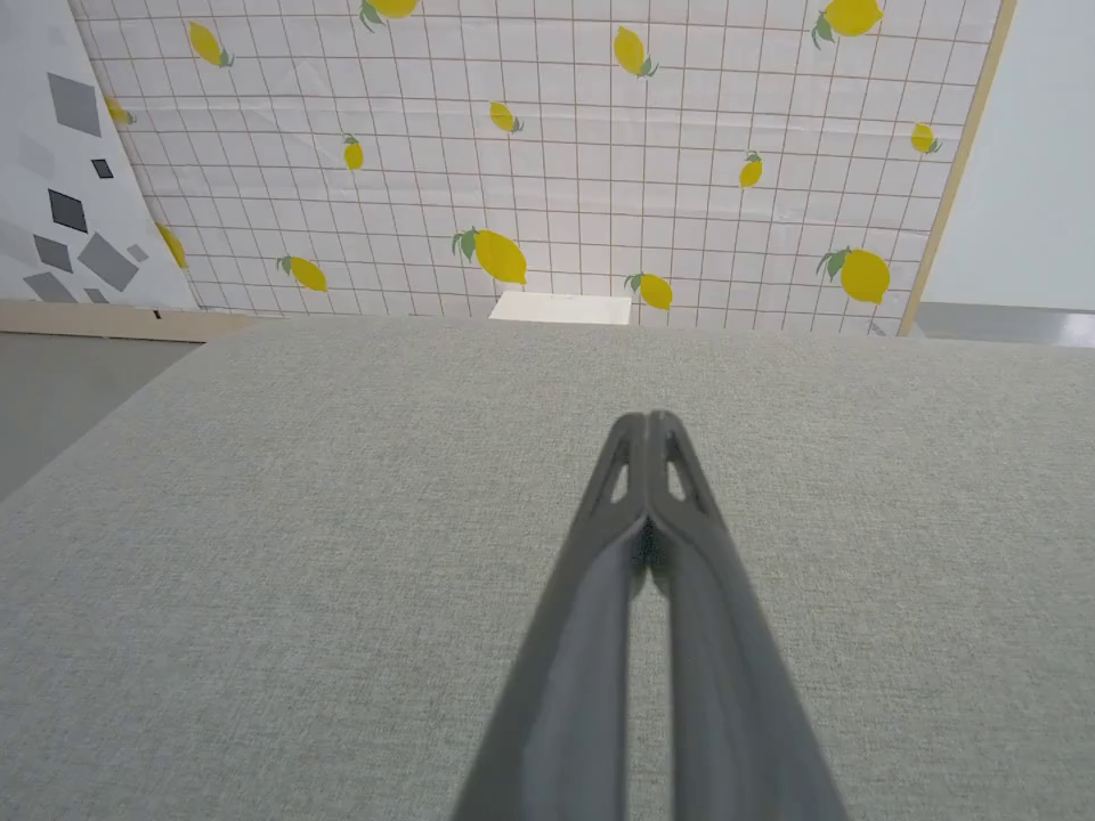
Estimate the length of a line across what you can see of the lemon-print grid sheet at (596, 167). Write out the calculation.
True span ≈ 124.3 cm
Edges: (136, 167), (949, 167)
Span in the image = 949 - 136 = 813 px
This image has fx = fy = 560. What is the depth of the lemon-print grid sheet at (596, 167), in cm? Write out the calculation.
Depth = focal length × true span / span in the image = 560 × 124.3 / 813 = 85.6 cm
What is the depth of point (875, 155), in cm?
78.6
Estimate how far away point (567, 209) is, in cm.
86.2
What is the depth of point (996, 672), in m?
0.20
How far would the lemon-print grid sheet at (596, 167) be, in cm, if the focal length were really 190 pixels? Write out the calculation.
Depth = focal length × true span / span in the image = 190 × 124.3 / 813 = 29.0 cm
